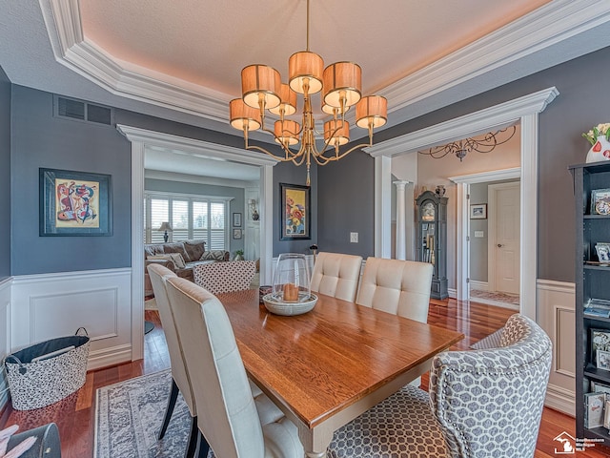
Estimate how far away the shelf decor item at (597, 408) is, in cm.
163.7
